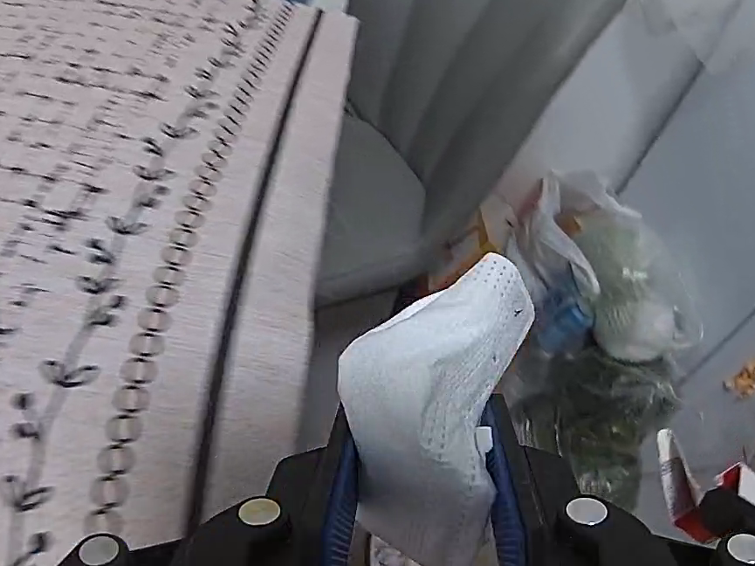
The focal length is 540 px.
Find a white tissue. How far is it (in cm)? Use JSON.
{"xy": [416, 381], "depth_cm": 10.1}
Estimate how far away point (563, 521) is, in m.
0.07
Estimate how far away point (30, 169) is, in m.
0.21
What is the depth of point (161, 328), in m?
0.19
